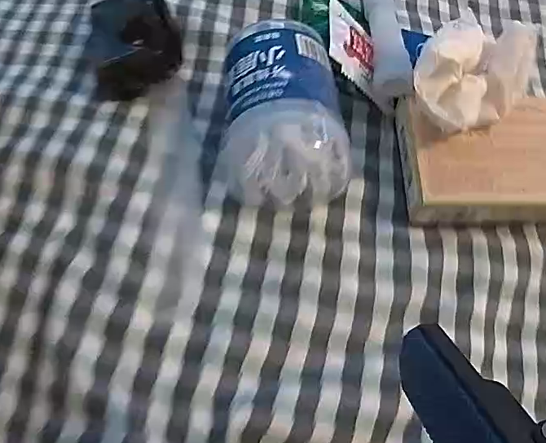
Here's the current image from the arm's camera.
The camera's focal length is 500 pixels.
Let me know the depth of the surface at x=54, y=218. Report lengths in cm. Estimated at 23.8 cm.
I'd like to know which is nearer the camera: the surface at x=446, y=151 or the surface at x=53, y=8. The surface at x=446, y=151.
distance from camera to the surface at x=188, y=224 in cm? 25.0 cm or so.
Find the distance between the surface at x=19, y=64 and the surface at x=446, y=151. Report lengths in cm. It comes to 26.8 cm.
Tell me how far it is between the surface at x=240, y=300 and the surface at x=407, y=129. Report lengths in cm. About 13.1 cm, straight-line.
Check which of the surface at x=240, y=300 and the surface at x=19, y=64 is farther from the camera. That's the surface at x=19, y=64.
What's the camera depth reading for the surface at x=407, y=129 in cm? The camera is 27.0 cm from the surface at x=407, y=129.
